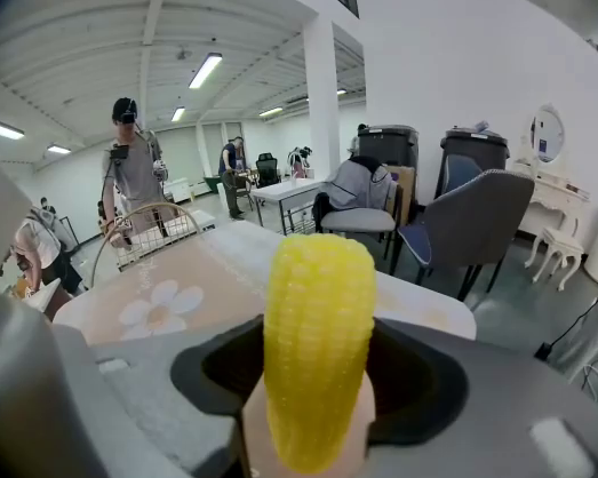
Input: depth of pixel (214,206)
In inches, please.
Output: 162.4 in
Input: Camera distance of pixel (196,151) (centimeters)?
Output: 474.4 cm
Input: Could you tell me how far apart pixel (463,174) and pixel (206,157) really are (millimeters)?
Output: 6221 mm
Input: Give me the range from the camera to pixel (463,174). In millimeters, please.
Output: 759 mm
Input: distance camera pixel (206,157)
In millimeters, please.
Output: 4915 mm
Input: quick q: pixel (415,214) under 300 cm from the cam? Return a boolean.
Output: True
